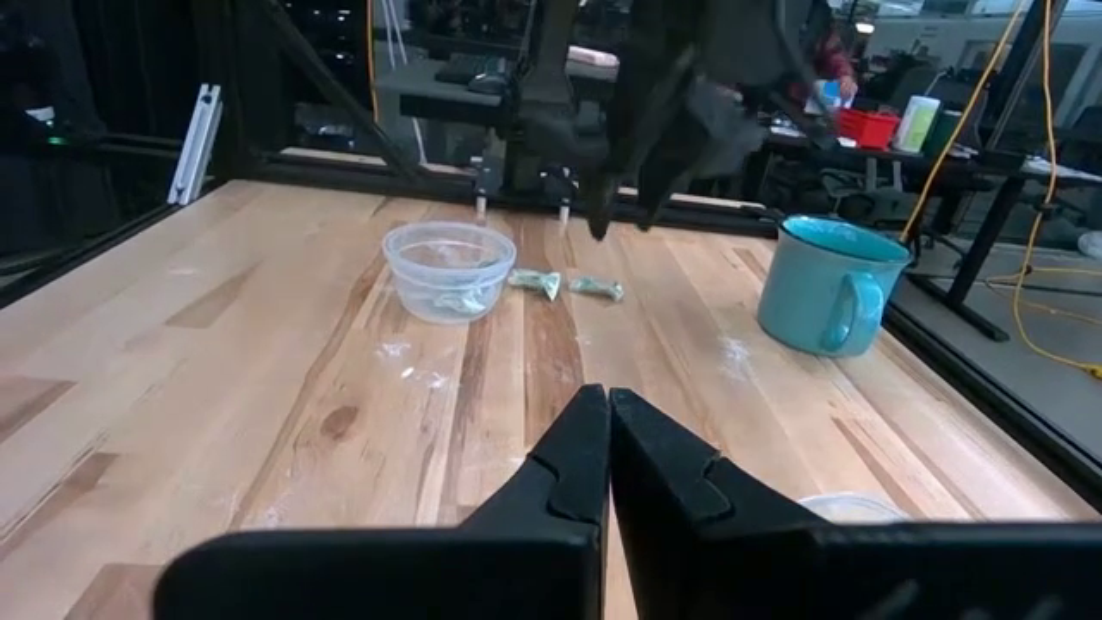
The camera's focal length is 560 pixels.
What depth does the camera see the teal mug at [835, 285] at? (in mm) roughly 449 mm
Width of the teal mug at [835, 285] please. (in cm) roughly 9.5 cm
